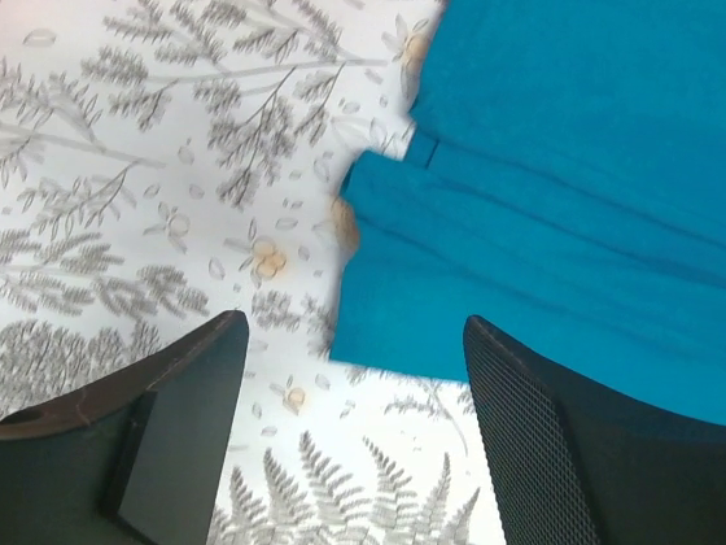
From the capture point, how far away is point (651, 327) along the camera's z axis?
24.9cm

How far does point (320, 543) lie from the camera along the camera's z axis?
0.257 m

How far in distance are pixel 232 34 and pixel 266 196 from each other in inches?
2.60

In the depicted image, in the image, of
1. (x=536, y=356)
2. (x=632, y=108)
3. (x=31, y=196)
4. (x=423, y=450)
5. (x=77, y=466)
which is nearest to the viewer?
(x=77, y=466)

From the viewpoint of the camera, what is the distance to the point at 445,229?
0.226 m

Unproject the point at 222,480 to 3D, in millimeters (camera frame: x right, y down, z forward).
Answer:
(-67, 99, 242)

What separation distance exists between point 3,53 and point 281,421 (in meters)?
0.191

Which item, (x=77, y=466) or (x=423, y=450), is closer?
(x=77, y=466)

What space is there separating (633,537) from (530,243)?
18.1 cm

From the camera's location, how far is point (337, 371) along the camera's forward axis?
0.781ft

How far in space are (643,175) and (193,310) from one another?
21.2cm

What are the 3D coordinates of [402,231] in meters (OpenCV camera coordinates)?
(0.017, -0.018, 0.223)

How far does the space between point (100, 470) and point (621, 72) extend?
0.792 feet

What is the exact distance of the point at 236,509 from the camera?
247 millimetres

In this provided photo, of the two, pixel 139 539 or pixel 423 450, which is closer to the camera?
pixel 139 539

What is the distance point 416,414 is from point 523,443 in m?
0.156

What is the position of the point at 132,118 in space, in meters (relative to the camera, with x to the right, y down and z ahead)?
(-0.093, -0.062, 0.203)

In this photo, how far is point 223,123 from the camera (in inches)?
8.17

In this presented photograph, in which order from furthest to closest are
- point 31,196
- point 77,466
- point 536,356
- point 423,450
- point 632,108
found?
point 423,450
point 632,108
point 31,196
point 536,356
point 77,466

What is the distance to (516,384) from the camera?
0.100m

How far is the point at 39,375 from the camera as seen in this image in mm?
220

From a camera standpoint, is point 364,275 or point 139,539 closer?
point 139,539

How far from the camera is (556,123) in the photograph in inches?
8.75
